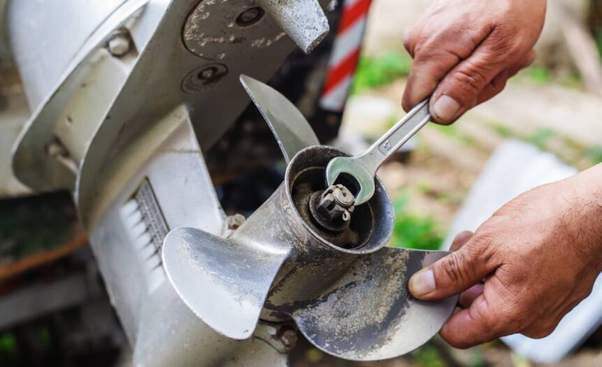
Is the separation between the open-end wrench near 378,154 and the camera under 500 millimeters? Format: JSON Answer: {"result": false}
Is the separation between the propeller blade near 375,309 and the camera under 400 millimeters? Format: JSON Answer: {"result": false}
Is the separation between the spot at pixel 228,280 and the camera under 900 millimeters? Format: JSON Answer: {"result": true}
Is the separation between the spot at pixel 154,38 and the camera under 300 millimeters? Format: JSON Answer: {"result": false}
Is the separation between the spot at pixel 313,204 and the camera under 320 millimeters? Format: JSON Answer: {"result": false}
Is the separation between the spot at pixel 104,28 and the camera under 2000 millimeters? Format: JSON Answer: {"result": true}
